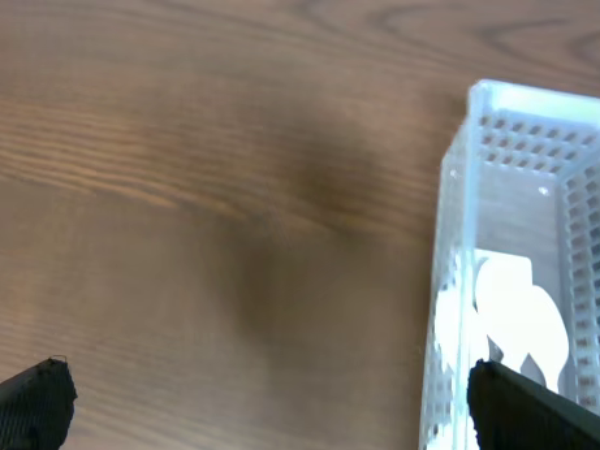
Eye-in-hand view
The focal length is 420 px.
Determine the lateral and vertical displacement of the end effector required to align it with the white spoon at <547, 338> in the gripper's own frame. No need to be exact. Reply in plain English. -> The gripper should go 9 inches right and 6 inches down.
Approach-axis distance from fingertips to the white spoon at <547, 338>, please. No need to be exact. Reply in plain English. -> The white spoon at <547, 338> is 7 inches ahead.
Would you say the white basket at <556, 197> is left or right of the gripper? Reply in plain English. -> Hmm, right.
